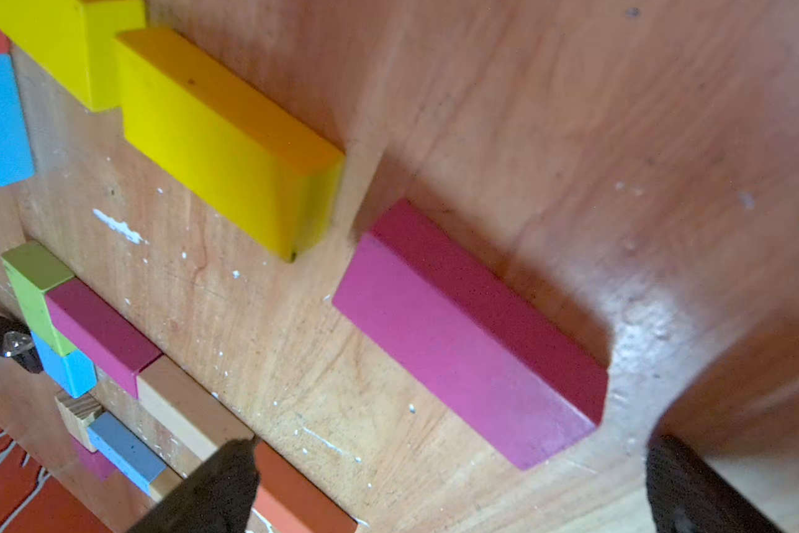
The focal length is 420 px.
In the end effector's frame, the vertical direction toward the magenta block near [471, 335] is up.
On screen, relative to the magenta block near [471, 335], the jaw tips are lower.
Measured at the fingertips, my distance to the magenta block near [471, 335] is 3 centimetres.
